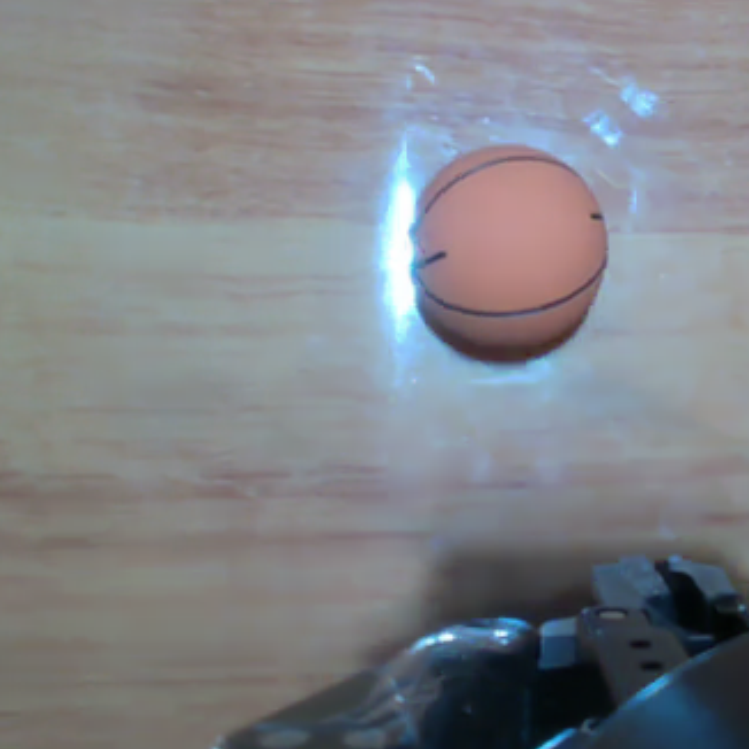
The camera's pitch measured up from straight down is 4 degrees.
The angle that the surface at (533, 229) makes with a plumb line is 76 degrees.
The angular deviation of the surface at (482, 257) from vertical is 64 degrees.
